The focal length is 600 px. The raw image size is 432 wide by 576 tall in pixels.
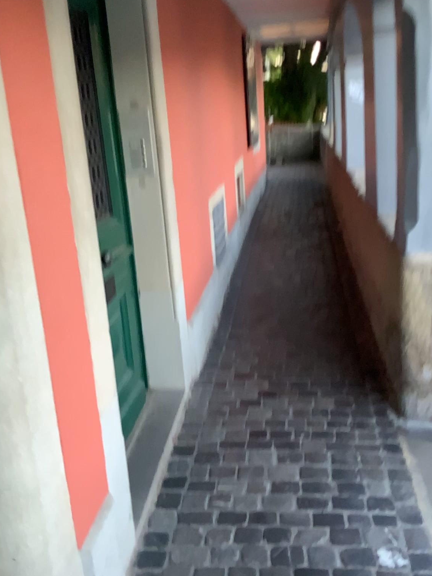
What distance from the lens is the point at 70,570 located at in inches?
57.1

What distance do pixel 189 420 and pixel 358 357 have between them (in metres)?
1.10

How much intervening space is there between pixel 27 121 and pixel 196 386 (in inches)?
80.7

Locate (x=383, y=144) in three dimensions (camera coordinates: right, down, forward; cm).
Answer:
(90, -77, 318)

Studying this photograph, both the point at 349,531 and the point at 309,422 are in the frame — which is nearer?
the point at 349,531

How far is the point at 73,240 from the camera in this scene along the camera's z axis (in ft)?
5.19

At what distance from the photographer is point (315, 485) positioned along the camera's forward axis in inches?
88.6

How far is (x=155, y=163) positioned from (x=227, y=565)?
5.44 ft

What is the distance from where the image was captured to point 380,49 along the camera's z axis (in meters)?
3.09

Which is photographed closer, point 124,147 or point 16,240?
point 16,240

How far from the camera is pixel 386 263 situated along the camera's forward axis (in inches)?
119

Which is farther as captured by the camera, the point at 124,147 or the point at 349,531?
the point at 124,147

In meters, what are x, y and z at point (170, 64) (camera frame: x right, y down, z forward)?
(-0.22, -1.08, 2.89)

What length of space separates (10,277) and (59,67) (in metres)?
0.59

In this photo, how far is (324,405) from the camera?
2.84 meters

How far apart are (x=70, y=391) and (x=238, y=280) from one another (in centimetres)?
335

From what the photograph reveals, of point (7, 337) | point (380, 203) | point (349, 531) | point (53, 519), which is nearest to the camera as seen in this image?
point (7, 337)

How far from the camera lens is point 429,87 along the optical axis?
225cm

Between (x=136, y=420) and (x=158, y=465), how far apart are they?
266 mm

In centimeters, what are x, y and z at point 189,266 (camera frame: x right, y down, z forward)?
(-15, -13, 348)

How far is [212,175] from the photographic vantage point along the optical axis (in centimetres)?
420

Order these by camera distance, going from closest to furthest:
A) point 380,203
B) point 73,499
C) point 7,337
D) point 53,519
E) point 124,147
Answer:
point 7,337 < point 53,519 < point 73,499 < point 124,147 < point 380,203

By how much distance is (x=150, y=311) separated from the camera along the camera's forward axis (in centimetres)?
277
